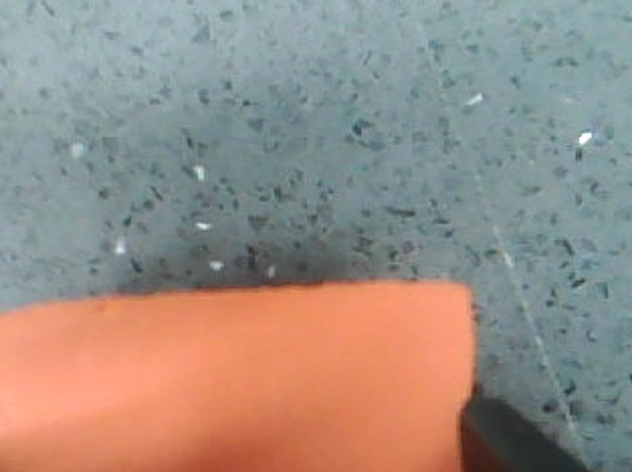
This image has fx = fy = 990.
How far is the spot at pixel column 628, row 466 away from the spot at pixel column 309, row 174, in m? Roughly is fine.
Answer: Looks like 0.08 meters.
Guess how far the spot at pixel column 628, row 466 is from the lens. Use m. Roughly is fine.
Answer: The depth is 0.18 meters.
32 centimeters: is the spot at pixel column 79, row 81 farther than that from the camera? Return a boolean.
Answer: false
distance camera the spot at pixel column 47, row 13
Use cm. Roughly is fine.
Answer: Somewhere near 19 centimeters.
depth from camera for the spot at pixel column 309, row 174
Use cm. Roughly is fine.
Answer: I'd say 19 centimeters.
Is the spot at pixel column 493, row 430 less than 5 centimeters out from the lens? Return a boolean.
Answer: false
